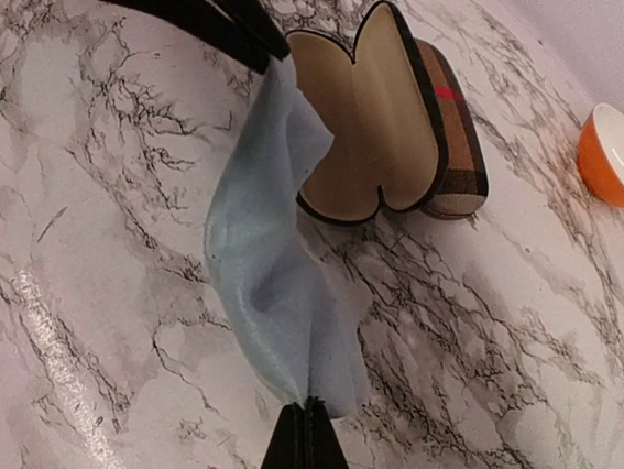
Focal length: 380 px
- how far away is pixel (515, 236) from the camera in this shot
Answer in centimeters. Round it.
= 28
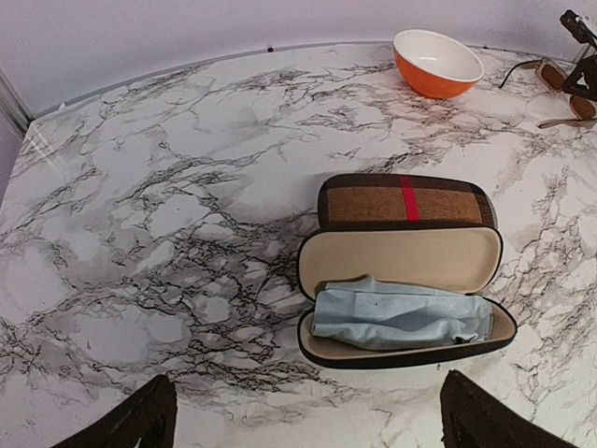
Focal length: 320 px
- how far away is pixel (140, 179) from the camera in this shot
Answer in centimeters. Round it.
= 30
